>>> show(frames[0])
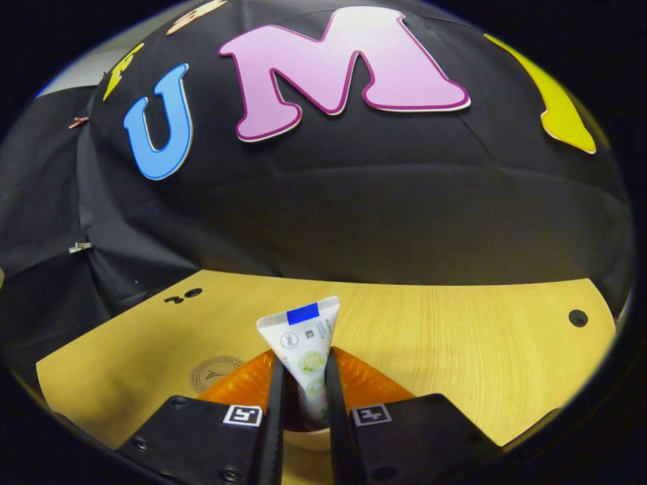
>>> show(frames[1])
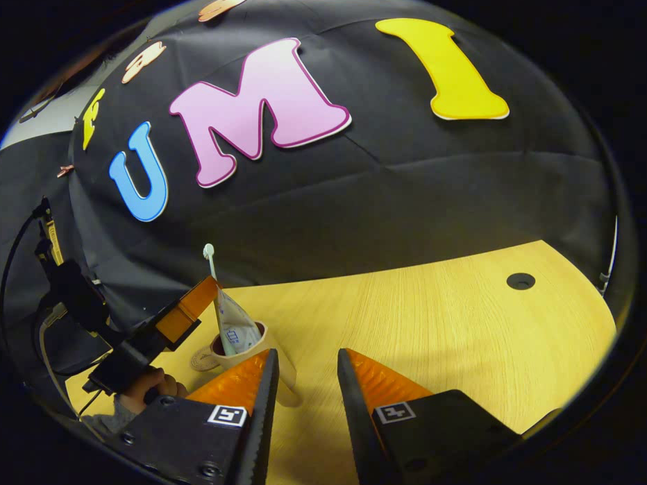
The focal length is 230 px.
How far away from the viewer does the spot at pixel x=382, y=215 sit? The spot at pixel x=382, y=215 sits about 39.9 centimetres away.
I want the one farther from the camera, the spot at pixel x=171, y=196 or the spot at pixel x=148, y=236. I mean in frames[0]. The spot at pixel x=148, y=236, I'd say.
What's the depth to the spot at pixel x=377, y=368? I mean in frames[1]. That's 10.6 centimetres.
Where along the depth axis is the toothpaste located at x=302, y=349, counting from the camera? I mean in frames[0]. Approximately 10.9 centimetres.
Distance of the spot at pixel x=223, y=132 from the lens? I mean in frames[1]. Close to 37.1 centimetres.
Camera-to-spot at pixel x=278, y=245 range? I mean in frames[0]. It's 45.0 centimetres away.
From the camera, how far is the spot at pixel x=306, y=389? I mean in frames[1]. Estimated at 21.2 centimetres.
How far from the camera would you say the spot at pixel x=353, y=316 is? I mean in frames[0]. It's 33.0 centimetres away.
